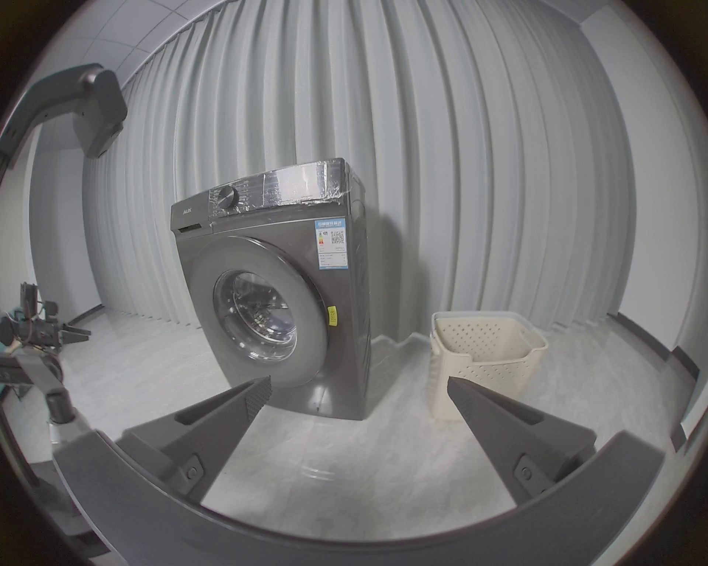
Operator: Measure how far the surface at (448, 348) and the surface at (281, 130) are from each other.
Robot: 129.7 cm.
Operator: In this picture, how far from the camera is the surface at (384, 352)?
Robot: 102.0 cm.
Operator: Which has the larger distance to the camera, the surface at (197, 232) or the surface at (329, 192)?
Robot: The surface at (197, 232).
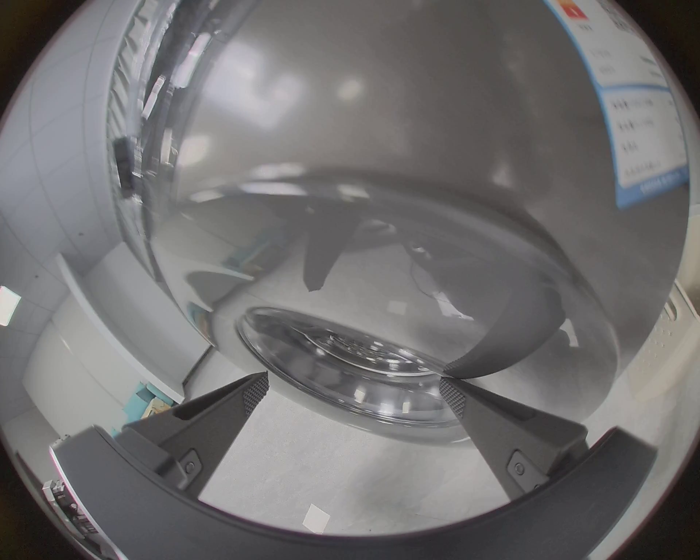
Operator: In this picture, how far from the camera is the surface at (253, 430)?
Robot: 29.2 cm.
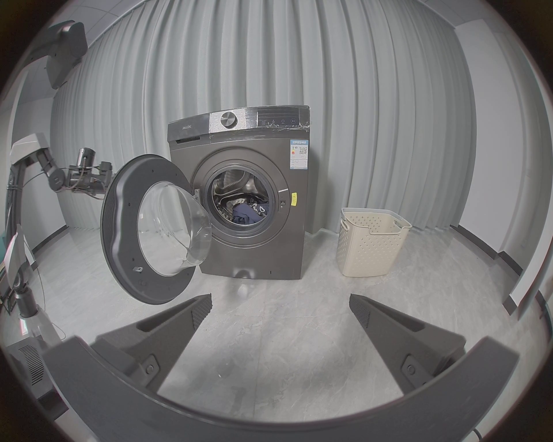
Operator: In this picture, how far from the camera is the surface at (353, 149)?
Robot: 97.3 cm.
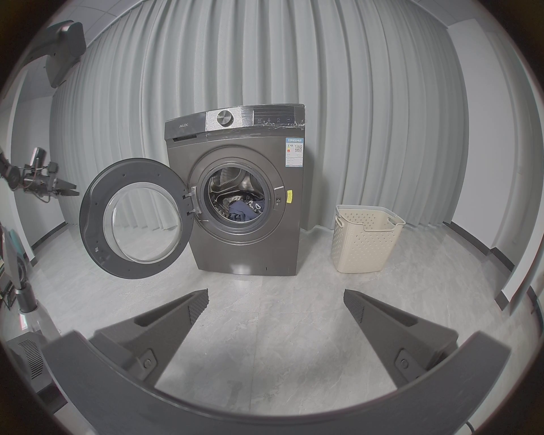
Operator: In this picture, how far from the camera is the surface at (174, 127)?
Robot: 49.0 cm.
